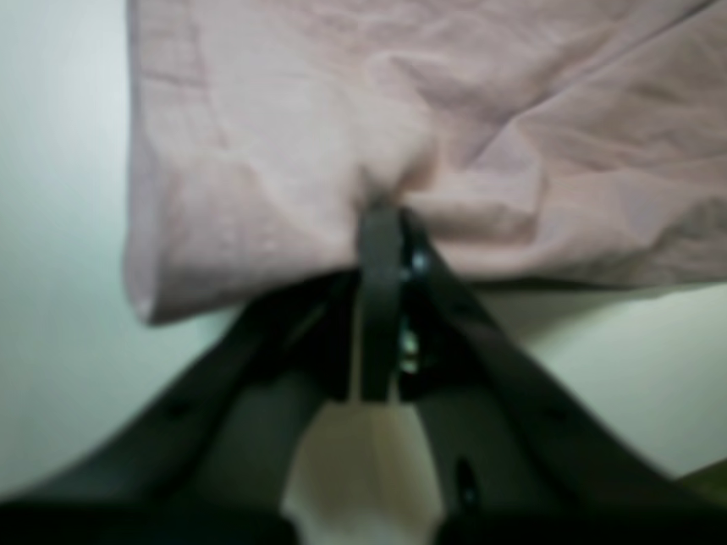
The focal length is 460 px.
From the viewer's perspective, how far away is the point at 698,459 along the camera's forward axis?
22.3 centimetres

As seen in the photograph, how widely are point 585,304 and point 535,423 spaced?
0.18 meters

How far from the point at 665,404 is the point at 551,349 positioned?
0.07 meters

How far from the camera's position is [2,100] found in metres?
0.18

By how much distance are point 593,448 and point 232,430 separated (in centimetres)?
4.8

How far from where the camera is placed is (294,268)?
0.10 m

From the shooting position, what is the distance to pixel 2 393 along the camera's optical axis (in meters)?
0.17

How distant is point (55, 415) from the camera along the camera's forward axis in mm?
176

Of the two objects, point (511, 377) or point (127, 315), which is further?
point (127, 315)

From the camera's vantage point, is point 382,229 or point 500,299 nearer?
point 382,229

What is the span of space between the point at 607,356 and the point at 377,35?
0.592ft

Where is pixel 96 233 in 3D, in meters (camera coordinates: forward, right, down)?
(0.186, -0.108, -0.016)

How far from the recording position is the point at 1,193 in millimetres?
181

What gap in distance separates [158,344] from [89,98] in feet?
0.35

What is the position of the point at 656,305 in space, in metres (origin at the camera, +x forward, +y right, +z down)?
(0.226, 0.145, 0.016)

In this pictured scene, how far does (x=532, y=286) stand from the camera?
20.9 centimetres

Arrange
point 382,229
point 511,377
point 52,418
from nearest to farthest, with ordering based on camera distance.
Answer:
1. point 511,377
2. point 382,229
3. point 52,418

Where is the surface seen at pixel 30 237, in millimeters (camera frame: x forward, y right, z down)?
(182, -132, -14)

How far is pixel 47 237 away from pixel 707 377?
310mm

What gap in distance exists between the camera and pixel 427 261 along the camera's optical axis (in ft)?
0.33

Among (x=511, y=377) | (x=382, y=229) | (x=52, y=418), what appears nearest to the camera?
(x=511, y=377)

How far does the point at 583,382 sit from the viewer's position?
214 mm

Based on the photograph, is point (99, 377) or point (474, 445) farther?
point (99, 377)
